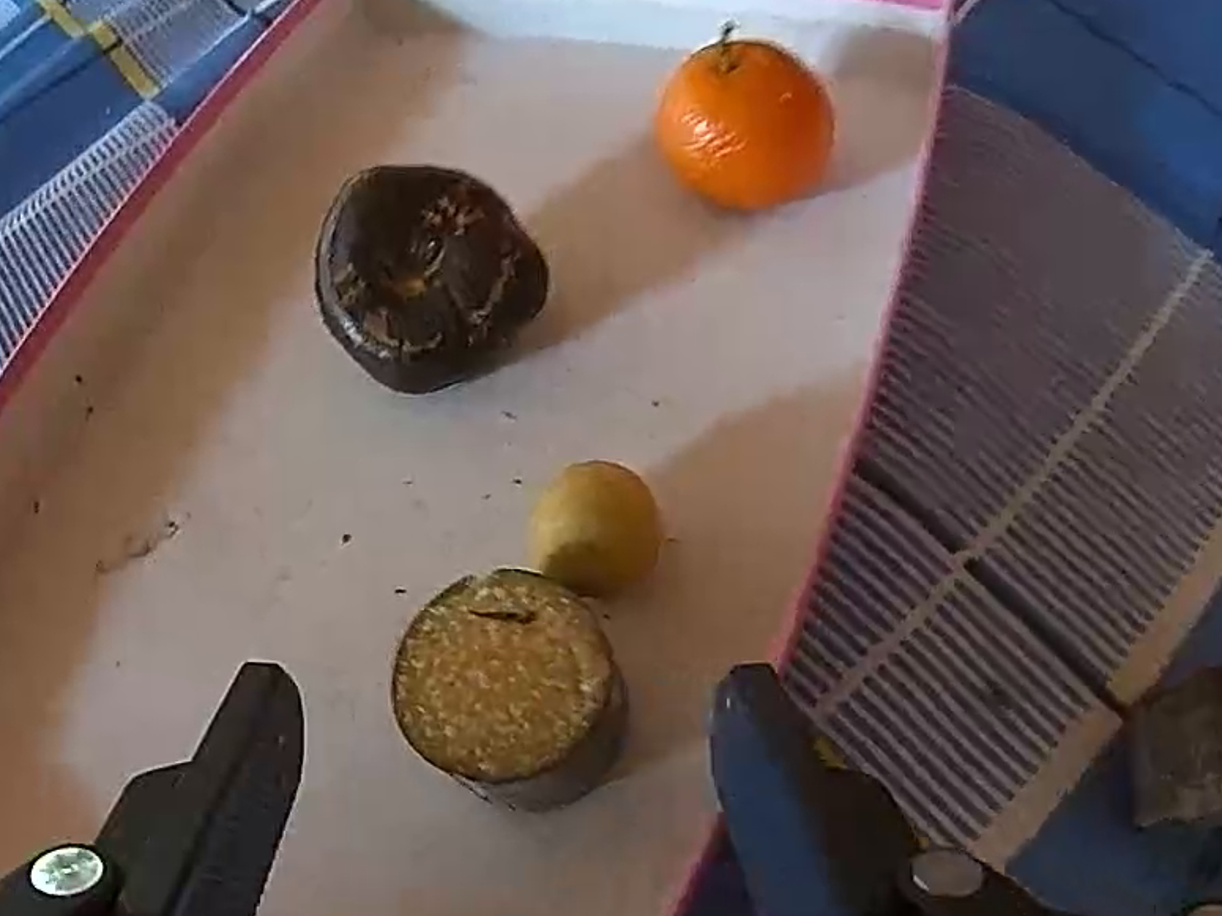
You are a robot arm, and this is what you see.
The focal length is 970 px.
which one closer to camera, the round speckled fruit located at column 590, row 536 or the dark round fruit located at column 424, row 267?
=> round speckled fruit
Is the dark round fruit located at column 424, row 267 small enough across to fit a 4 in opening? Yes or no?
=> Yes.
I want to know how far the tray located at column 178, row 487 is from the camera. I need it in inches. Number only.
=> 8.6
